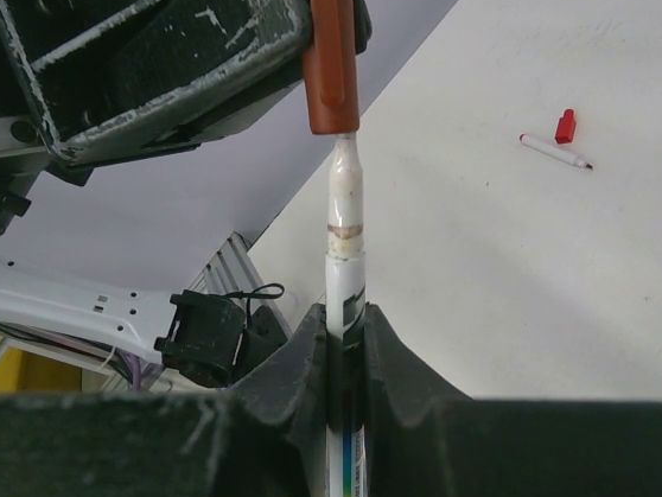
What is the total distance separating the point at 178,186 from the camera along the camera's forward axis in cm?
72.2

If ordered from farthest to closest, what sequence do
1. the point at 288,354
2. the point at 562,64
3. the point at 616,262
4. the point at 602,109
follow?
the point at 562,64
the point at 602,109
the point at 616,262
the point at 288,354

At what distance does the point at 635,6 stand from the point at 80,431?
1.942 feet

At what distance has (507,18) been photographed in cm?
58.5

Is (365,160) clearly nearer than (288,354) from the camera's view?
No

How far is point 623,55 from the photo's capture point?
0.44 m

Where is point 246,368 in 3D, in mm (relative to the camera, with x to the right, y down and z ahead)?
(-89, 126, 485)

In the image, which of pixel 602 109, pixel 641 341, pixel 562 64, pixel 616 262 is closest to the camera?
pixel 641 341

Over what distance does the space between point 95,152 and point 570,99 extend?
0.46 metres

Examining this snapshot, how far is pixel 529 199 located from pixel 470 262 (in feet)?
0.26

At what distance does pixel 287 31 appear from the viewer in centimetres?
9.0

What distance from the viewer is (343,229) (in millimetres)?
109

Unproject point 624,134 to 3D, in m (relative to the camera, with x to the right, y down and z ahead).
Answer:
(0.257, -0.100, 0.392)

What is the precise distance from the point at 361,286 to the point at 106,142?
7.6 centimetres

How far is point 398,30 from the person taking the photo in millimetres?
741

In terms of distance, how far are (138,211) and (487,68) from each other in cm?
53.4

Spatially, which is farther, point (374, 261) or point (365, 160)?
point (365, 160)

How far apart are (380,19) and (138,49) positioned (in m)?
0.69

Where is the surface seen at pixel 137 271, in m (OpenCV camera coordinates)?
(-0.313, 0.037, 0.757)

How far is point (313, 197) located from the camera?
68.0cm

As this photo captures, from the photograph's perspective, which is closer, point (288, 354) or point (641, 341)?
point (288, 354)

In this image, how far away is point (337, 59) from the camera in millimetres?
96

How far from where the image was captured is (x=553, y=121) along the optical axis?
0.45m
